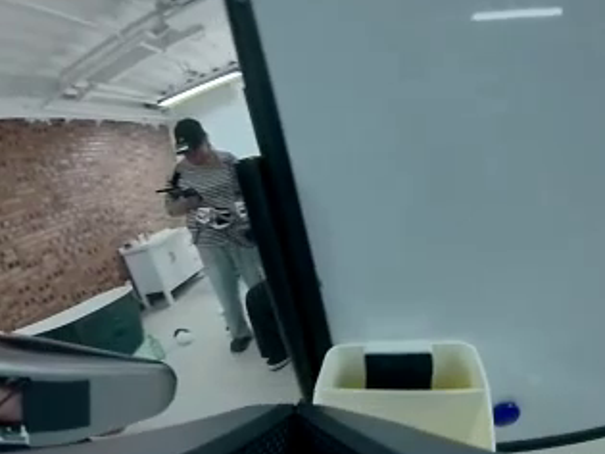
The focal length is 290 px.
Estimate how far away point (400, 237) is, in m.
0.193
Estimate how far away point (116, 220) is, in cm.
299.0
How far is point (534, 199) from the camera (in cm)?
15.3
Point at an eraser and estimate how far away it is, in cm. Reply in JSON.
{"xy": [396, 370], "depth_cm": 22.7}
